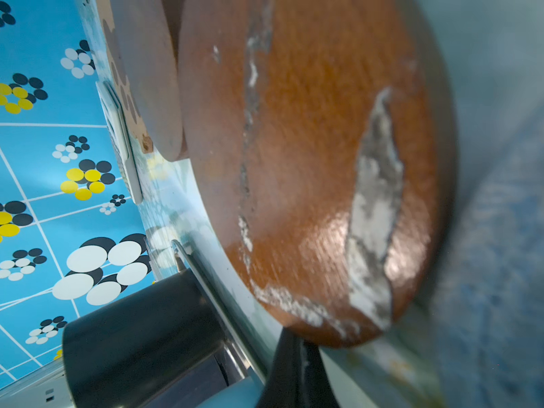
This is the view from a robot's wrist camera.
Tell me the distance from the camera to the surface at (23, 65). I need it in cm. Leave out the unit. 43.9
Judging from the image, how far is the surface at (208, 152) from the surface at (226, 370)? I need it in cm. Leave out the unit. 27.7
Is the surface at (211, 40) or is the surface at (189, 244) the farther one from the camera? surface at (189, 244)
